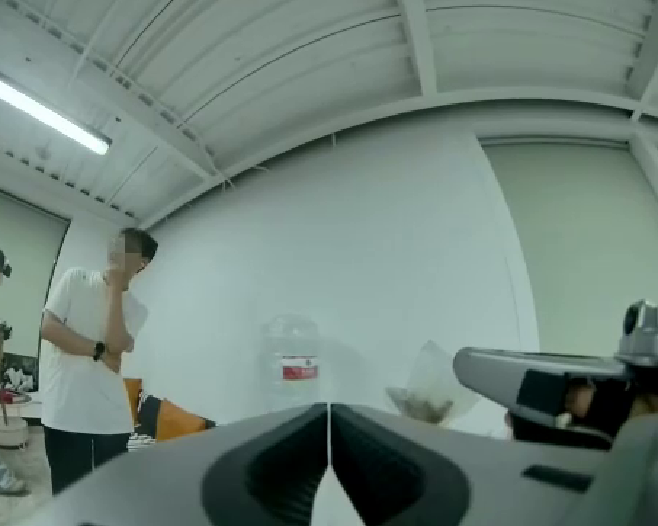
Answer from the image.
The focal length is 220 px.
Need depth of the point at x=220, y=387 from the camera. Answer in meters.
1.27
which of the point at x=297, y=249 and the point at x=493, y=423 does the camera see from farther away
point at x=297, y=249
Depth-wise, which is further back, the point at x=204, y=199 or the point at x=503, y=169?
point at x=204, y=199
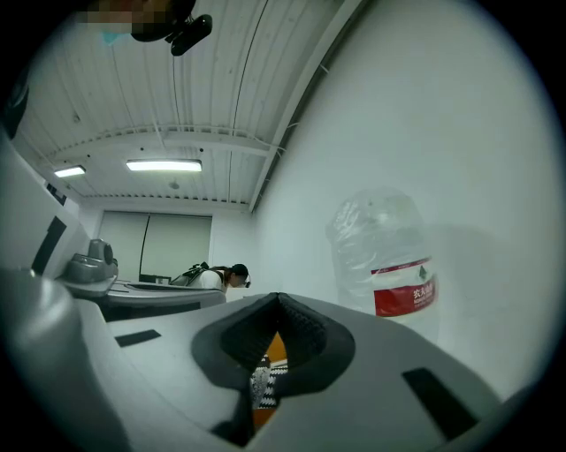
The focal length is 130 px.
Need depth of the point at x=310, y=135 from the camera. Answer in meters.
1.04
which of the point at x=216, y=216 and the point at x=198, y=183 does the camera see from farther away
point at x=216, y=216
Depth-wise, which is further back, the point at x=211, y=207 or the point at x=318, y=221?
point at x=211, y=207
